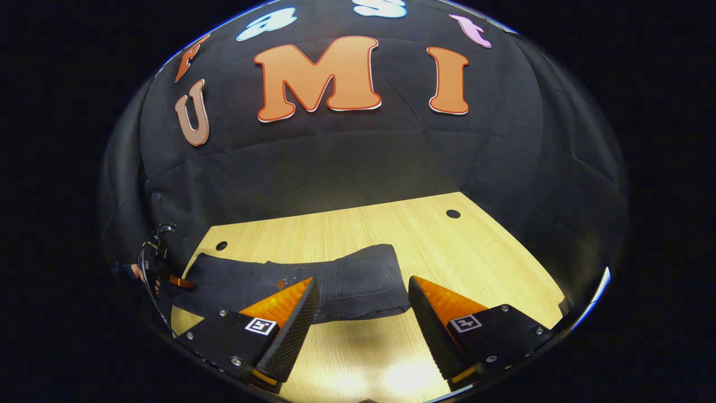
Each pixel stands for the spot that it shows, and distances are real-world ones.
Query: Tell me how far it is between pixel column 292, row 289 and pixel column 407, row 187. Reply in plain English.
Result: They're about 58.3 cm apart.
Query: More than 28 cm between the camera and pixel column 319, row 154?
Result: yes
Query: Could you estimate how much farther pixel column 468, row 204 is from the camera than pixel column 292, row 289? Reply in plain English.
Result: It's 52.6 cm deeper.
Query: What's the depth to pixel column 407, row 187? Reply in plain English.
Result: Roughly 63.3 cm from the viewpoint.
